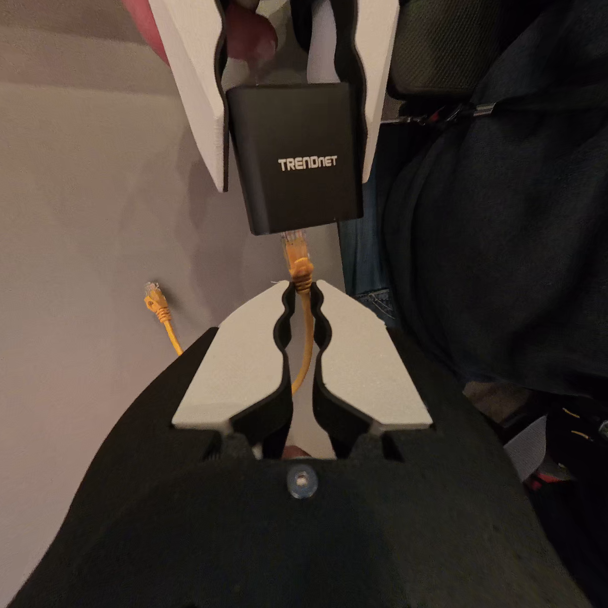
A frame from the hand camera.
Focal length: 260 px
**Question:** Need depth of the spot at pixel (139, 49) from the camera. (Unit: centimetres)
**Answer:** 21.2 centimetres.

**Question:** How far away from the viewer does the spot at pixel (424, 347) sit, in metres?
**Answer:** 0.361 metres.

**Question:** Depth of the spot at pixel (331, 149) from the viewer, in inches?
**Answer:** 4.1 inches.

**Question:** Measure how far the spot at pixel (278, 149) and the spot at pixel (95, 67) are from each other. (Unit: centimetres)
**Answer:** 23.1 centimetres.

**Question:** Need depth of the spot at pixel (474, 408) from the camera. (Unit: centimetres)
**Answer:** 6.6 centimetres.

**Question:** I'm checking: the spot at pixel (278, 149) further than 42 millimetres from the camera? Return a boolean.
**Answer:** True

